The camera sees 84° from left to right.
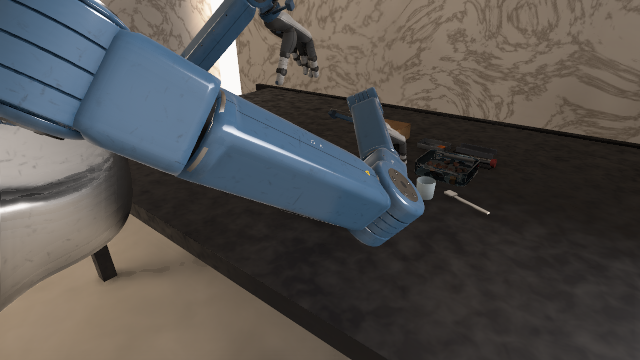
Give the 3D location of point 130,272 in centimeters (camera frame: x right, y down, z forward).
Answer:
(-105.5, 51.5, 197.7)

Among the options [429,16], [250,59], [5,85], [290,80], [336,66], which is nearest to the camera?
[5,85]

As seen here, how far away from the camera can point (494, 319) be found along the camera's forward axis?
0.668 metres

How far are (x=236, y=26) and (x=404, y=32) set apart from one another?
134.1cm

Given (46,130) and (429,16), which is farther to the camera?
(429,16)

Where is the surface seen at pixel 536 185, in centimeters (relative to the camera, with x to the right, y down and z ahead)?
(70.2, 1.8, 115.2)

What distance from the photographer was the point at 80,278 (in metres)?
1.940

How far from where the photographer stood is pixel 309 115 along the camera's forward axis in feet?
6.340

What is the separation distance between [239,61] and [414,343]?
9.220 feet

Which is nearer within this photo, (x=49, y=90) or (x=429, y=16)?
(x=49, y=90)

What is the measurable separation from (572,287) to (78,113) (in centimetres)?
89.5

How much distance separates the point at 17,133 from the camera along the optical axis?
383 millimetres

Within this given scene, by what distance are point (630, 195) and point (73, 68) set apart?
1402mm

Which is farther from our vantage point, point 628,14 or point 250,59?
point 250,59

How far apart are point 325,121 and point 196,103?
1515 mm

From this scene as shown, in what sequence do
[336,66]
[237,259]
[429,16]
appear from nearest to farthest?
1. [237,259]
2. [429,16]
3. [336,66]

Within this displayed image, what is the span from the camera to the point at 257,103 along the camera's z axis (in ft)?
7.191

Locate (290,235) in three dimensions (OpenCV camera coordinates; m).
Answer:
(-0.077, 0.144, 0.924)

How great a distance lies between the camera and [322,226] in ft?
3.147

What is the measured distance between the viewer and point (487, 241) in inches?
34.90

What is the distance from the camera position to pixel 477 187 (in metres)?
1.146

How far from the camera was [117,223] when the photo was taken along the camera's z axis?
500 millimetres

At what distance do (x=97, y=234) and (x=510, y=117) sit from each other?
1913 millimetres
